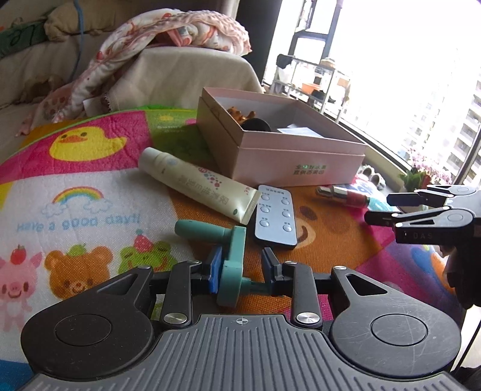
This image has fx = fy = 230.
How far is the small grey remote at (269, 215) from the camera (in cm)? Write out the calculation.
Real span ≈ 3.7 cm
Edge pixels: (255, 214), (294, 218)
Span in the image = √((294 − 255)² + (218 − 214)²) = 39 px
Depth = focal length × real span ÷ span in the image = 230 × 3.7 ÷ 39 = 21.8 cm
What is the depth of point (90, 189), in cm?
18.7
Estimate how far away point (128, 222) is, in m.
0.171
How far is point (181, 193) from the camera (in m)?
0.215
